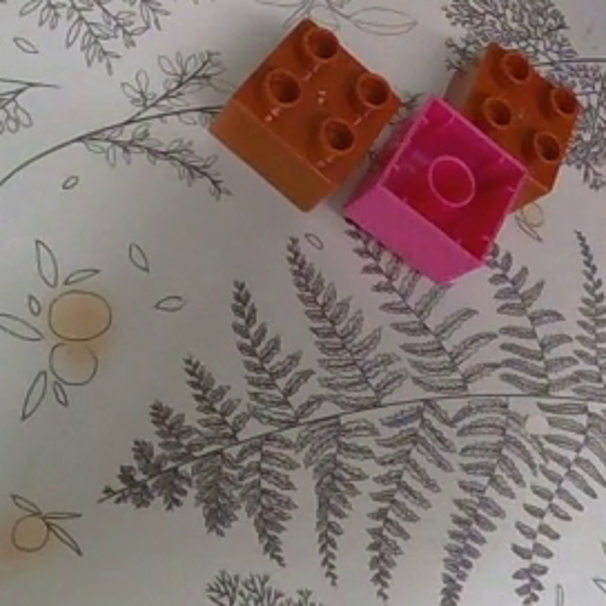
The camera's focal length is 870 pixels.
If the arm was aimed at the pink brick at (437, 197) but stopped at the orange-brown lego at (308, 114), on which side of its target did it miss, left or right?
left
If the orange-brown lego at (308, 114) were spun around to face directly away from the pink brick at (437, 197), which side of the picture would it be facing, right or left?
left
